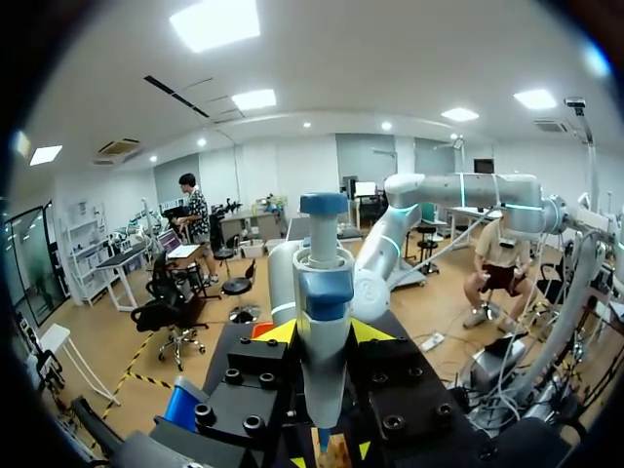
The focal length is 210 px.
> Is the point at (190, 333) nearer the camera than the point at (205, 292), or is it the reverse?
A) the point at (190, 333)
B) the point at (205, 292)
A
> Distance of the point at (175, 127) from the lens?
A) 4.3 ft
B) 28.7 ft
C) 8.1 ft
D) 15.2 ft
C
> which is nearer, the point at (421, 303) or the point at (248, 302)
A) the point at (421, 303)
B) the point at (248, 302)
A
> Now determine: the point at (284, 229) or the point at (254, 331), which is farther from the camera?
A) the point at (284, 229)
B) the point at (254, 331)
A
